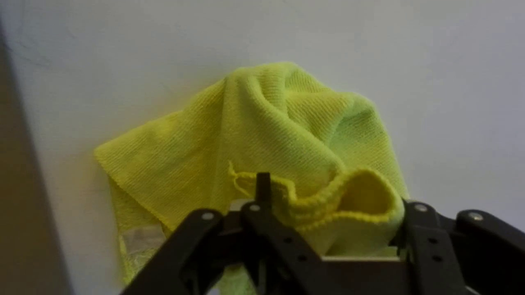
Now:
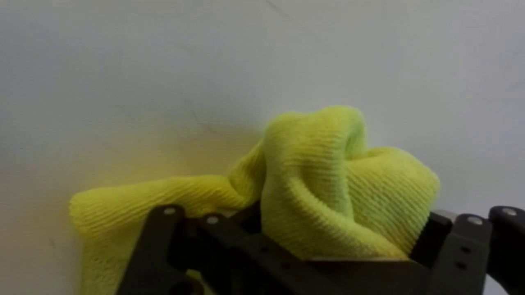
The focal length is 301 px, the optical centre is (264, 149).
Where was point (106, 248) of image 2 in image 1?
[159, 148]
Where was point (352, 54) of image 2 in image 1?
[333, 30]
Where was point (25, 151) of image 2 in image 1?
[116, 87]
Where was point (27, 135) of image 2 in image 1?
[119, 76]
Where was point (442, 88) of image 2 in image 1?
[399, 58]
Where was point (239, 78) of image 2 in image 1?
[254, 44]
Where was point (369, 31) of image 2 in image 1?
[346, 14]
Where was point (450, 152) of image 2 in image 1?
[404, 107]
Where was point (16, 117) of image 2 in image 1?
[114, 65]
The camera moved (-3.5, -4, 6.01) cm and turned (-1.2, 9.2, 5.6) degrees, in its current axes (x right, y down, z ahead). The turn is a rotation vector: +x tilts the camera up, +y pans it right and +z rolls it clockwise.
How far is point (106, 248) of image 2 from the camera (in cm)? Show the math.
Match in image 1: (159, 148)
Lens distortion: small
Corrected for the turn = (159, 148) rotated by (1.2, -9.2, -5.6) degrees = (101, 155)
Shift in y = 155 − 248 = -93 px
Pixels from centre = 155 − 149 = 6 px
Depth = (focal length × move down − pixels from centre × move ahead) / shift = (301 × (-4) − 6 × 6.01) / (-93) = (-1204 − 36.06) / (-93) = -1240.06 / (-93) = 13.3 cm
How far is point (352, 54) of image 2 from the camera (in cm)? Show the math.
Match in image 1: (333, 30)
Lens distortion: small
Corrected for the turn = (333, 30) rotated by (1.2, -9.2, -5.6) degrees = (272, 21)
Shift in x = 272 − 352 = -80 px
Pixels from centre = 272 − 264 = 8 px
Depth = (focal length × move right − pixels from centre × move ahead) / shift = (301 × (-3.5) − 8 × 6.01) / (-80) = (-1053.5 − 48.08) / (-80) = -1101.58 / (-80) = 13.8 cm
